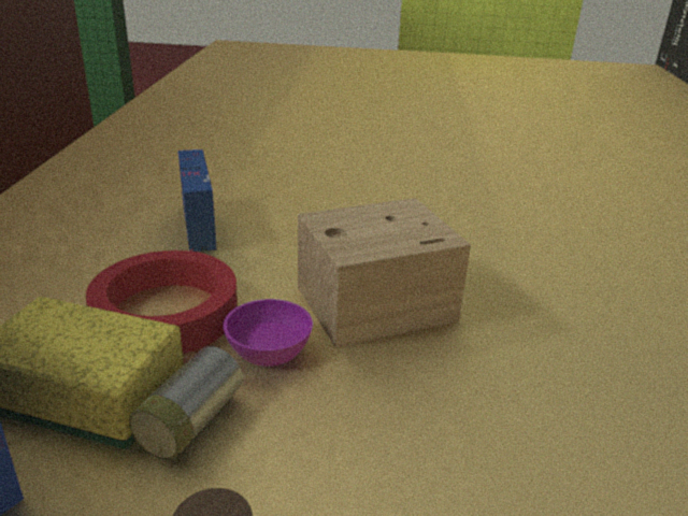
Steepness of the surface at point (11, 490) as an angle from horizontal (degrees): 90
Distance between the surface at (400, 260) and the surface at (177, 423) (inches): 7
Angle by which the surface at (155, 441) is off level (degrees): 90
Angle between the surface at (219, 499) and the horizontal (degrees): 0
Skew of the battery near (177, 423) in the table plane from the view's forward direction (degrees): 24
